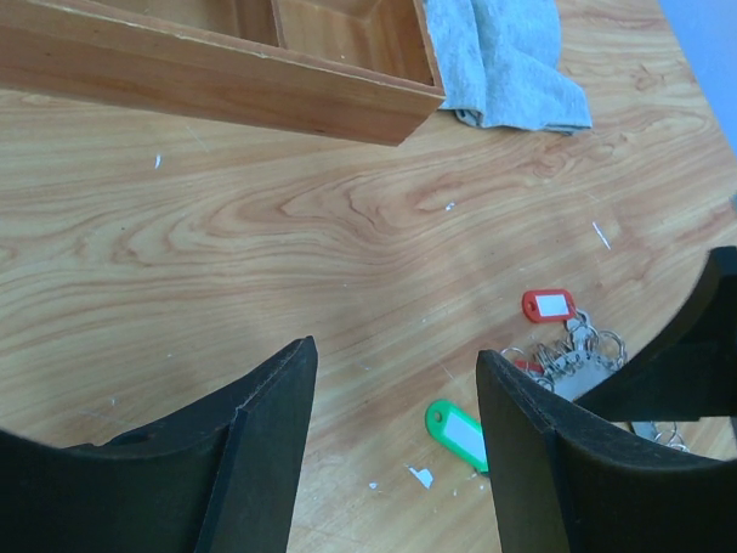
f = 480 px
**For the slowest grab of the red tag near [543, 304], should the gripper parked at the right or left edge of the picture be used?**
Left

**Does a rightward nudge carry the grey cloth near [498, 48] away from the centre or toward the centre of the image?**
Away from the centre

